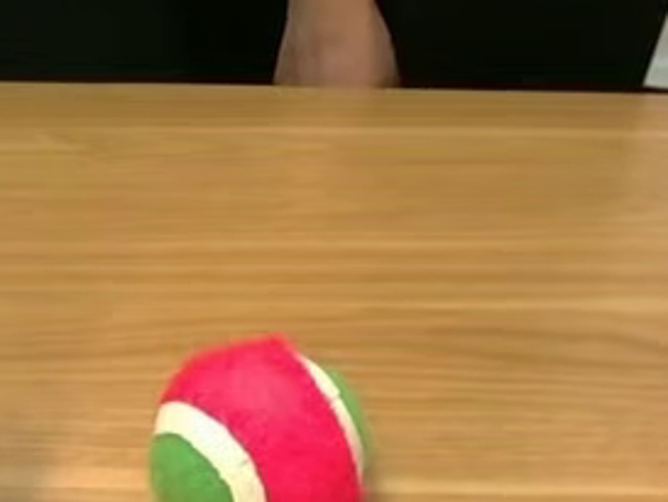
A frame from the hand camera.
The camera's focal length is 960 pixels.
Depth of point <449, 42> from the viewer in inches? Tell me briefly. Answer: Approximately 25 inches.
So how far is point <42, 424> from point <449, 42> in inches? Tell me briefly. Answer: Just about 16 inches.
When you look at this picture and think about how far things are from the camera, which would you say is nearer, point <172, 233> or point <297, 101>? Tell me briefly. Answer: Going with point <172, 233>.
dist point <172, 233> to point <297, 101> in inches? Tell me briefly. Answer: Roughly 7 inches in a straight line.
What's the z-distance of point <365, 407> from the camera in inches? Answer in a sentence. Answer: I'd say 14 inches.
Could you estimate how far point <42, 424> is from the camera in inches? Tell me briefly. Answer: 13 inches.
How far is it from point <365, 407> over to point <138, 101> in inches? Tell me briefly. Answer: 12 inches
